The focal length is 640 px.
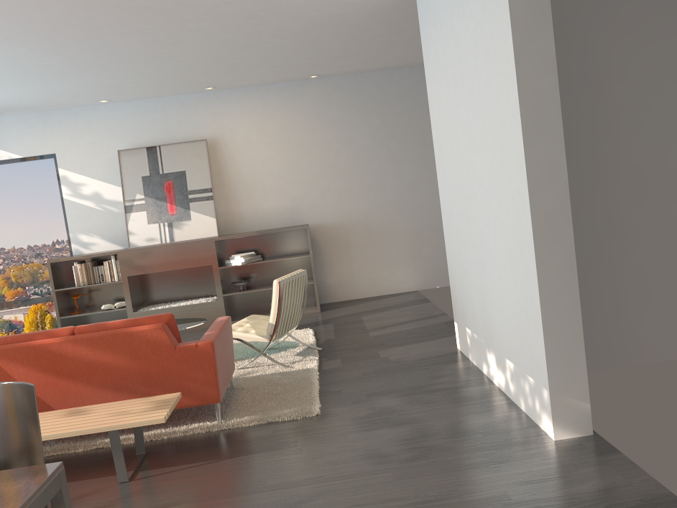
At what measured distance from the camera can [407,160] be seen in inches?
355

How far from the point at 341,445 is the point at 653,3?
3611 mm

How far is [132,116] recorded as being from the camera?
8787 mm

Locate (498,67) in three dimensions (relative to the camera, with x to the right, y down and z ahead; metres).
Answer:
(0.89, -1.04, 3.55)

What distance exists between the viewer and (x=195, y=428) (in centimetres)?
439

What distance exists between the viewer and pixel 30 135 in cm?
874

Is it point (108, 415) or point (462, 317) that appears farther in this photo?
point (462, 317)

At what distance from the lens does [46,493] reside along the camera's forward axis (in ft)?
6.54

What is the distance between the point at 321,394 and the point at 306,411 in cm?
42

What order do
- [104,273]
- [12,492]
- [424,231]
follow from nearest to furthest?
[12,492] < [104,273] < [424,231]

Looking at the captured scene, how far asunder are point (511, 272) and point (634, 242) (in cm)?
124

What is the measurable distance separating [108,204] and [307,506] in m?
6.78

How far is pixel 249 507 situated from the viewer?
10.4 ft

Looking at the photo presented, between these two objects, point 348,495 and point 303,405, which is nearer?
point 348,495

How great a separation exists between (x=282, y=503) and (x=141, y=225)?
6137mm

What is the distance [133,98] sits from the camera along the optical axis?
8.58 m

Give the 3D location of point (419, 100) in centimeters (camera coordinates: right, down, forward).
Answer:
(114, -216, 896)

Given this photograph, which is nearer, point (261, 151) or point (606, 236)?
point (606, 236)

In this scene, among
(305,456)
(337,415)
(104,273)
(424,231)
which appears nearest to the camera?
(305,456)

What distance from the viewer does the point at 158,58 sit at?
21.9ft

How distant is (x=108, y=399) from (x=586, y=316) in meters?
3.35

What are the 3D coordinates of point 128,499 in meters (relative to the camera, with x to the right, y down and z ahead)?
(-1.14, 1.33, 3.46)

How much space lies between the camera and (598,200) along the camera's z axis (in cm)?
443
